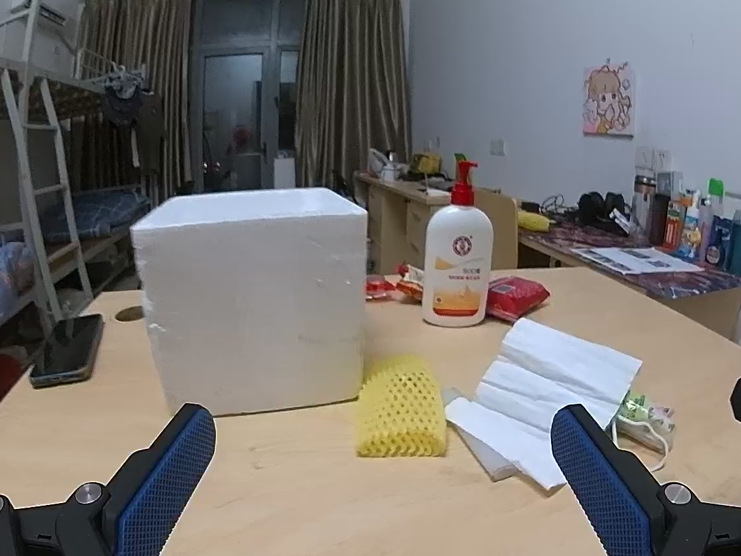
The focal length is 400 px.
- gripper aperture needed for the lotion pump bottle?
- About 0.080 meters
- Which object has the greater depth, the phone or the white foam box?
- The phone
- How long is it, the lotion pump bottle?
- About 0.200 meters
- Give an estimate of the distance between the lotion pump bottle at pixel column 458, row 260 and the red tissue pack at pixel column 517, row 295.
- About 0.108 meters
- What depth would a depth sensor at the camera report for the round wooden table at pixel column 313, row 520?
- About 0.206 meters
